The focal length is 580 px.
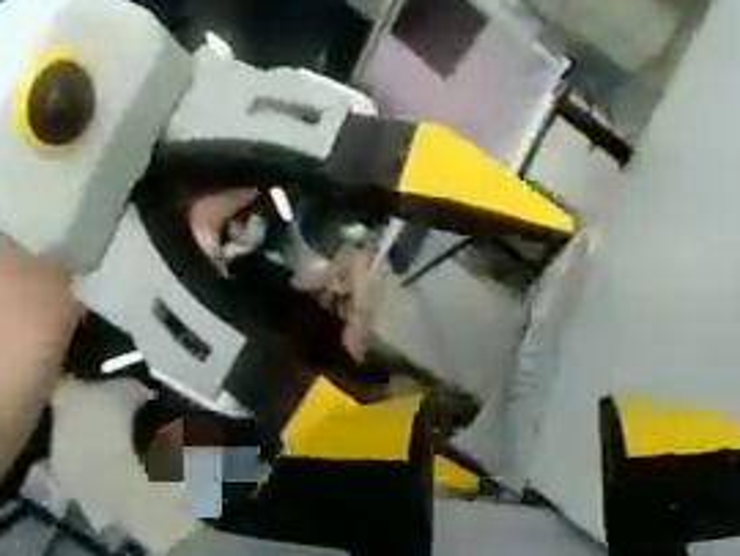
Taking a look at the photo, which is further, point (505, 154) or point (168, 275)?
point (505, 154)

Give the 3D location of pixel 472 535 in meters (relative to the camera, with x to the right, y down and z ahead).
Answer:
(0.055, 0.169, 0.346)

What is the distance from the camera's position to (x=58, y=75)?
0.13 meters

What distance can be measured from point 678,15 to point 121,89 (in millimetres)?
3768

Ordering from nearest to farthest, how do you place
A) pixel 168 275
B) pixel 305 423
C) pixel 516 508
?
pixel 305 423, pixel 168 275, pixel 516 508

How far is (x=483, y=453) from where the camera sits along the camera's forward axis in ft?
1.82

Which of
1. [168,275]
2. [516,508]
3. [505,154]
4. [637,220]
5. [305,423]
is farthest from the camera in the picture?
[505,154]

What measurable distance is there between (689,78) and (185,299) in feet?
2.23

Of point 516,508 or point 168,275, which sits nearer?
point 168,275

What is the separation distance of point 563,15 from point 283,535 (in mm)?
3985

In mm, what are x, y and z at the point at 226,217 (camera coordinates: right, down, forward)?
(-52, -20, 205)

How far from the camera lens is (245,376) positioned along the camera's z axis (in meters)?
0.15

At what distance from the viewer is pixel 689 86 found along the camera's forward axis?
0.60 metres

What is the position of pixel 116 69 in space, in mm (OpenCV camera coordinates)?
(-73, -52, 143)

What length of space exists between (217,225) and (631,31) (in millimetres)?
3692

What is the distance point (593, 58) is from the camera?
359.0cm

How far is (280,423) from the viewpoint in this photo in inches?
5.68

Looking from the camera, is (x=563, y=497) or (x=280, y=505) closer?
(x=280, y=505)

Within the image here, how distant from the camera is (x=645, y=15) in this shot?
304.7 centimetres

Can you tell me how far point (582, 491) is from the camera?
14.05 inches

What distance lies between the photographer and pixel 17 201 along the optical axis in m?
0.14

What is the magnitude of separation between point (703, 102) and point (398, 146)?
0.54 metres

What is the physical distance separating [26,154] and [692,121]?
0.60 metres
